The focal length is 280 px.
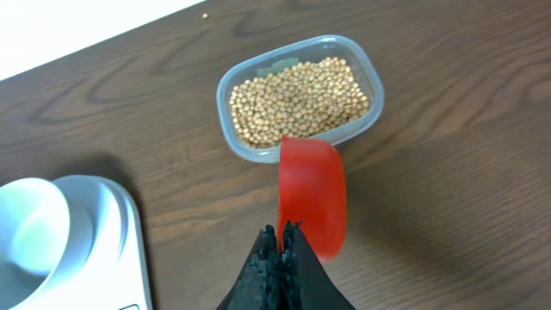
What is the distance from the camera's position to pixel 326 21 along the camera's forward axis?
0.40m

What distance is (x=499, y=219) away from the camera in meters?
0.27

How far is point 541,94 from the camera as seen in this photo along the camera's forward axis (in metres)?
0.31

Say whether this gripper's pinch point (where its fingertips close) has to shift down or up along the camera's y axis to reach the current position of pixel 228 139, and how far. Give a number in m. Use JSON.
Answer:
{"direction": "up", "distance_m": 0.048}

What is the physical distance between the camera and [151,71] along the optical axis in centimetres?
41.3

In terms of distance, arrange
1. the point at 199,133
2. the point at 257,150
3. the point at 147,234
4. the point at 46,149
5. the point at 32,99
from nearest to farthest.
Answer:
the point at 257,150
the point at 147,234
the point at 199,133
the point at 46,149
the point at 32,99

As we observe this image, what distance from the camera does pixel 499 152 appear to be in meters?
0.30

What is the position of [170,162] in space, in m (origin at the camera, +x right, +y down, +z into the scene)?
(-0.130, 0.011, 0.353)

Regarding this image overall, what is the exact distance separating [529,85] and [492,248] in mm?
197

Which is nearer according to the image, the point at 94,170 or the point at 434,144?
the point at 434,144

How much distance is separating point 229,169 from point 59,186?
19.5 cm

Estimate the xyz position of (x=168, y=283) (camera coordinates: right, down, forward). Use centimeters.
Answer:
(-11.2, 14.0, 29.9)

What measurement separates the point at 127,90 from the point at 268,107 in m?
0.24

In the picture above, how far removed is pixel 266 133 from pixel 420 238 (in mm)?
188

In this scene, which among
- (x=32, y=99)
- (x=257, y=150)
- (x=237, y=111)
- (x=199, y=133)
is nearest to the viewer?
(x=257, y=150)

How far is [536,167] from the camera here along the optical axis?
0.29 metres

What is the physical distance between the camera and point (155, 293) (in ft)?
0.98

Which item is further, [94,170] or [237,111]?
[94,170]

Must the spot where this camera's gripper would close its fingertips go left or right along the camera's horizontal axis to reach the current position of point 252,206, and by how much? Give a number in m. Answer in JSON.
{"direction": "left", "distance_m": 0.022}

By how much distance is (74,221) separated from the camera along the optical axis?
259mm

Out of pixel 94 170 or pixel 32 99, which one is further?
pixel 32 99

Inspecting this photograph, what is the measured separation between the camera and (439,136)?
1.027 feet

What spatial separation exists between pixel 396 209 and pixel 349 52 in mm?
172

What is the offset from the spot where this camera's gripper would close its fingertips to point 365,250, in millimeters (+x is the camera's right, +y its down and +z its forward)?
(94, 63, 188)

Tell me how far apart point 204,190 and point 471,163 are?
298 millimetres

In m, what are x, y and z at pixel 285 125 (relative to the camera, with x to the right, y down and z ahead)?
(0.013, -0.029, 0.286)

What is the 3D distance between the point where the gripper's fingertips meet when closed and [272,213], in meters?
0.22
